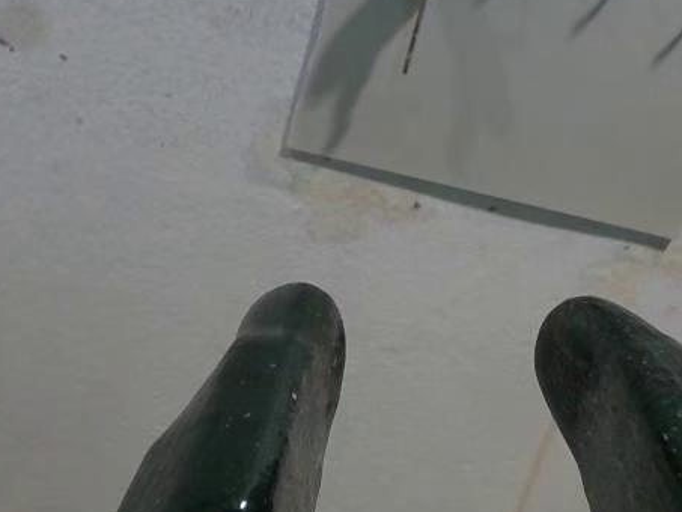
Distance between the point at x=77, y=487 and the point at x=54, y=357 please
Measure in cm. Best guess: 11.1 cm.
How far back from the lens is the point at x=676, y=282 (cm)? Somewhere near 46.3 cm.
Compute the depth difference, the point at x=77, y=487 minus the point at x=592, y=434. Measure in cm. 36.7 cm.
